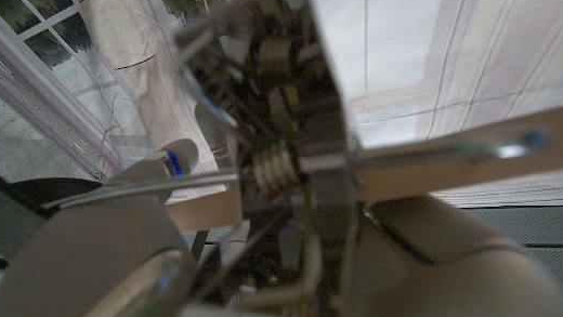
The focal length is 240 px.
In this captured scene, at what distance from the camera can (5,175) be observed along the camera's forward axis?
0.61 metres

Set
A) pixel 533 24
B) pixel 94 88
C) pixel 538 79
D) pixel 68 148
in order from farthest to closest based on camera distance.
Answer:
pixel 68 148 > pixel 94 88 > pixel 538 79 > pixel 533 24

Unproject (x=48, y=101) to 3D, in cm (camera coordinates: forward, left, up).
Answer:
(53.4, 56.2, 12.7)

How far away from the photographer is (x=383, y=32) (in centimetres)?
32.4

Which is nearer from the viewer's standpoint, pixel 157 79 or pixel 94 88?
pixel 157 79

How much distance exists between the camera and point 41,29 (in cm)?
42.4

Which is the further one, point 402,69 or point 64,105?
point 64,105

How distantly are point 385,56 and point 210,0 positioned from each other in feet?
0.81

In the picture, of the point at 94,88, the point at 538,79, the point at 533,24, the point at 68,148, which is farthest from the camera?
the point at 68,148

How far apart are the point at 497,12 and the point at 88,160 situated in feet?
3.02

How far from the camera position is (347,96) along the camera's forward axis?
0.40 meters

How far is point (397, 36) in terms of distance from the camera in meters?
0.33

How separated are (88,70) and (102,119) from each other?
0.414 ft

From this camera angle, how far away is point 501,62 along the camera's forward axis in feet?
1.17

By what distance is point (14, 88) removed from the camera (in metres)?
0.51

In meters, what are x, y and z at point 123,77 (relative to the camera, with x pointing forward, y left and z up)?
(0.446, 0.307, 0.145)

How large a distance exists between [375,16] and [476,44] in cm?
14.4

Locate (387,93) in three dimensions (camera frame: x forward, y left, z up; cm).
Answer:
(39.5, -16.2, 9.2)

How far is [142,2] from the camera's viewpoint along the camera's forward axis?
346 millimetres

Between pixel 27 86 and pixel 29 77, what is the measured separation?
3.0 centimetres

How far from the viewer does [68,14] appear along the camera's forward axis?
0.41 metres

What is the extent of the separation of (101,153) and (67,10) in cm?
36.8

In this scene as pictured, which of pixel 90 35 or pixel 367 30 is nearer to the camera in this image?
pixel 367 30
